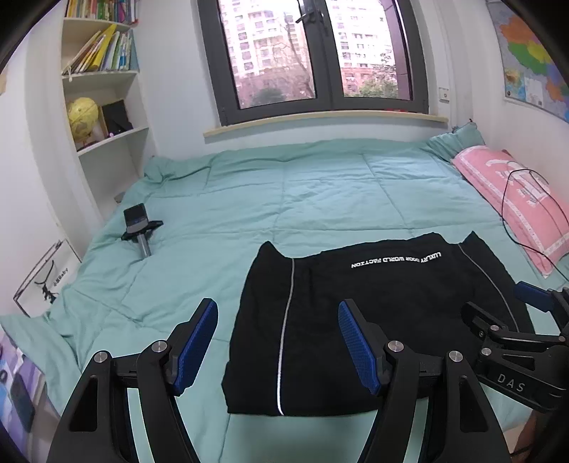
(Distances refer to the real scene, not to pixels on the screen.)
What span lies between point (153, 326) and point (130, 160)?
1.16 meters

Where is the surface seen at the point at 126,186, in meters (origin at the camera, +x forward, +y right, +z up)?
(1.042, -0.912, 0.330)

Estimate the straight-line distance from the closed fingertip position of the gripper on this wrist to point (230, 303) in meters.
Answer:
0.30

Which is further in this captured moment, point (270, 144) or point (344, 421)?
point (270, 144)

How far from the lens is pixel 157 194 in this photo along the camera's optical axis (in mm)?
948

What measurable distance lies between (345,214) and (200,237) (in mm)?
432

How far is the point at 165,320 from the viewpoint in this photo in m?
0.40

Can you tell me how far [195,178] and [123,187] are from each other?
0.49 m

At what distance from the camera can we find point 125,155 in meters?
1.00

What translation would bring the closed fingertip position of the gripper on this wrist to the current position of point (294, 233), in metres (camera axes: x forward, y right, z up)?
(0.443, 0.039, 0.057)

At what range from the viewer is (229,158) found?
3.427 ft

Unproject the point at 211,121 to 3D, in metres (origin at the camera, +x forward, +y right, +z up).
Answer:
(0.995, -0.359, 0.638)

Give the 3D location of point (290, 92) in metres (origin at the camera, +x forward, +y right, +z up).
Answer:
(1.007, 0.055, 0.821)

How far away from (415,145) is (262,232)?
0.95m

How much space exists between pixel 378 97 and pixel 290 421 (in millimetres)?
1386

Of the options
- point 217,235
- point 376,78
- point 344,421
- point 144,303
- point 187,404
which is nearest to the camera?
point 344,421

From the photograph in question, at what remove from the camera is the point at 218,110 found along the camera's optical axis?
1045 mm

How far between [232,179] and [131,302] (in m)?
0.68

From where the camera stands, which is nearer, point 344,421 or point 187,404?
point 344,421

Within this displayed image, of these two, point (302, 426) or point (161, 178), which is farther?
point (161, 178)

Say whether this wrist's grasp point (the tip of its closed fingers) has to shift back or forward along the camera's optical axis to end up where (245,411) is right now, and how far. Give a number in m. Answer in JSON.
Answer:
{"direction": "forward", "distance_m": 0.096}

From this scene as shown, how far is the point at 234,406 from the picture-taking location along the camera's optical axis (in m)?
0.23

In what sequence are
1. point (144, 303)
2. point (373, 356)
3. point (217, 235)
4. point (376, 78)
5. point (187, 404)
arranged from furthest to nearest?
point (376, 78), point (217, 235), point (144, 303), point (187, 404), point (373, 356)

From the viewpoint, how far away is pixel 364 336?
79mm

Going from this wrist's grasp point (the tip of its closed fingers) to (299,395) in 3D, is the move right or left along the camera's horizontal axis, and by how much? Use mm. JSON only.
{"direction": "right", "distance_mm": 26}

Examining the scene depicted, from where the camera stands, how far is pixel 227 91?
0.99m

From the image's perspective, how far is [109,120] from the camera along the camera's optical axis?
2.533ft
